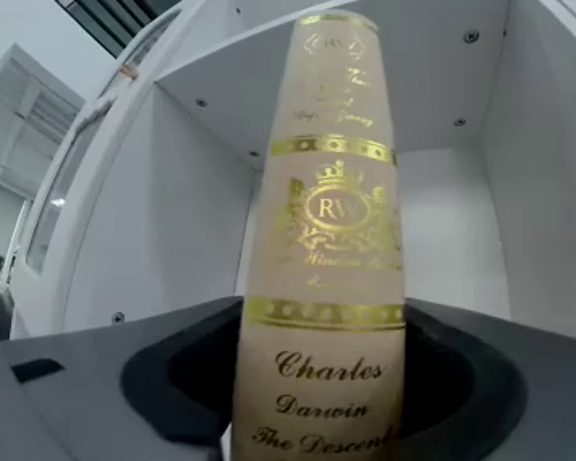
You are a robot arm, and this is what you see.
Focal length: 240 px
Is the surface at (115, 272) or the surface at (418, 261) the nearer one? Between the surface at (115, 272) and the surface at (418, 261), the one more in the foreground is the surface at (115, 272).
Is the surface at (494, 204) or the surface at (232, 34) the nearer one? Between the surface at (494, 204) and the surface at (232, 34), the one more in the foreground is the surface at (494, 204).
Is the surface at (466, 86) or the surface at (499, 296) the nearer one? Between the surface at (466, 86) and the surface at (499, 296), the one more in the foreground is the surface at (466, 86).
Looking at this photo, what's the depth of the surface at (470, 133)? From the look of it, the surface at (470, 133) is 25.9 cm from the camera.
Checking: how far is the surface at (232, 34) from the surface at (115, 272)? The surface at (232, 34) and the surface at (115, 272) are 43.4 cm apart.
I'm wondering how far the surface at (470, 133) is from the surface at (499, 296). The distance from the surface at (499, 296) to the surface at (470, 133) is 21.6 cm.
